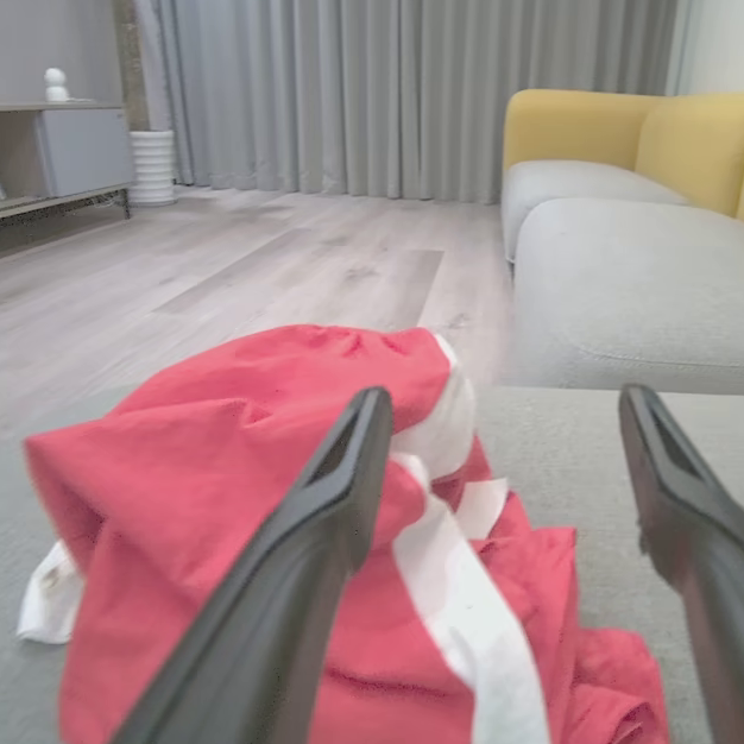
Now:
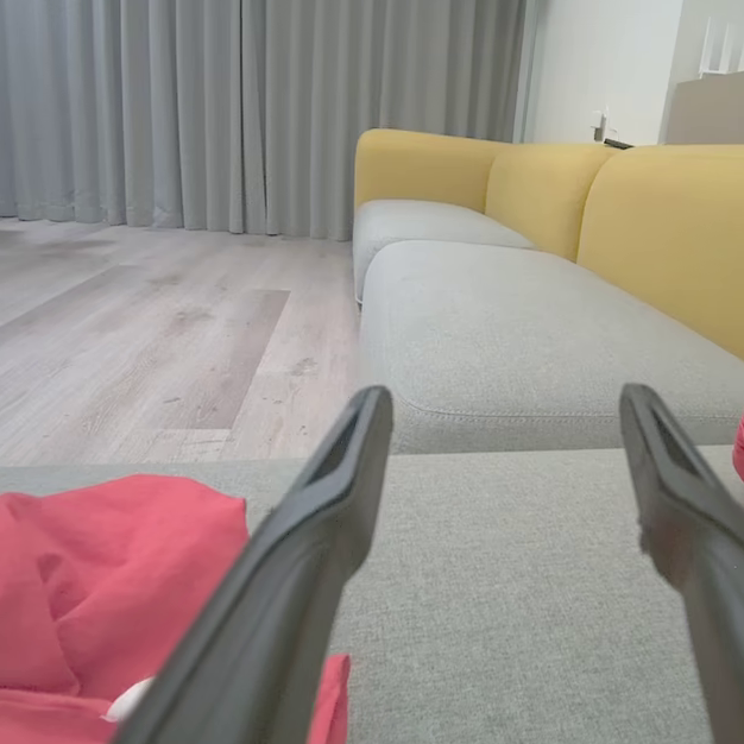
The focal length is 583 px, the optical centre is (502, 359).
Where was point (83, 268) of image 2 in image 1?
[267, 230]
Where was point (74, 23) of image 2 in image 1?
[255, 5]
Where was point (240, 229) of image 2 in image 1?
[397, 195]
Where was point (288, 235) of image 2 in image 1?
[440, 200]
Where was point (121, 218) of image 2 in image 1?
[296, 185]
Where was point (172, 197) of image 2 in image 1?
[339, 165]
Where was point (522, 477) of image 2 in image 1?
[703, 412]
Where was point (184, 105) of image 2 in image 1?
[349, 77]
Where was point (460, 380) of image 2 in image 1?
[627, 327]
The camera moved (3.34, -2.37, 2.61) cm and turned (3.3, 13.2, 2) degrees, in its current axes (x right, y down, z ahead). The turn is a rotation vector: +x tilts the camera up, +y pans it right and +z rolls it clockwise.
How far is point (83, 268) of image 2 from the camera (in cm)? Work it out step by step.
Same point in image 1: (267, 230)
Lens distortion: too large to triangulate
Estimated depth: about 220.8 cm
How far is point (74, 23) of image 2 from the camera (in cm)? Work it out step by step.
Same point in image 1: (255, 5)
Lens distortion: too large to triangulate
Estimated depth: about 281.8 cm
